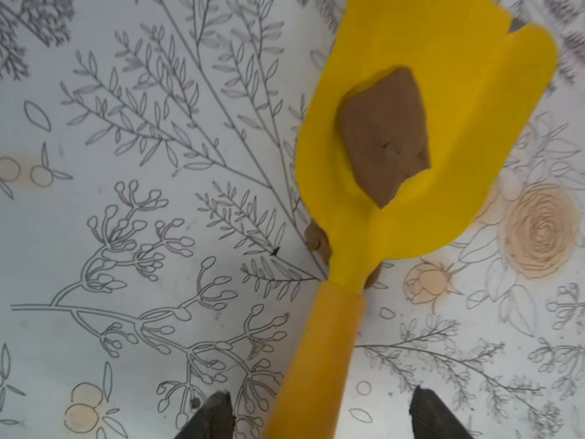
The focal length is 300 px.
### For alignment with the yellow hand trowel, would you move the gripper left or right?
Right

### My camera shows the yellow hand trowel; should I move up or down in this frame to point straight at it?
Up

### In the direction the fingers point, how far is the yellow hand trowel ahead of the jaws?
51 mm

